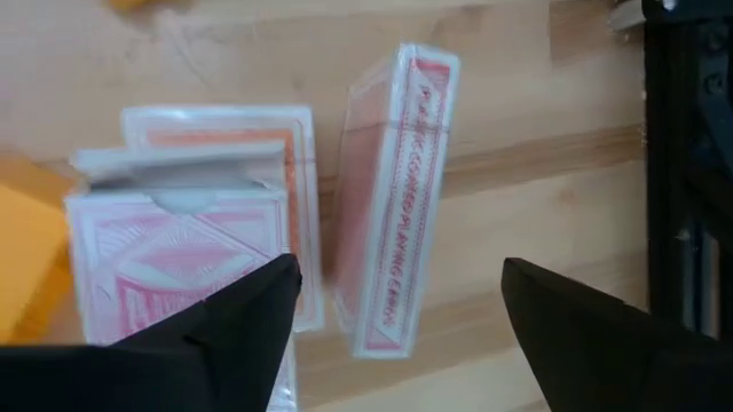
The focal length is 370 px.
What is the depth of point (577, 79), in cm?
19.0
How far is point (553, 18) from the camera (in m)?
0.182
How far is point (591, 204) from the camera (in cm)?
20.3
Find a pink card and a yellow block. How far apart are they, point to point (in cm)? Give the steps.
Pink card: pixel (403, 93), depth ≈ 10.3 cm
Yellow block: pixel (34, 261), depth ≈ 12.0 cm
Gap in the image plane ≈ 12.7 cm
Depth gap = 12.0 - 10.3 = 1.7 cm
Total distance = sqrt(gap in the image plane^2 + depth gap^2) = sqrt(12.7^2 + 1.7^2) = 12.8 cm
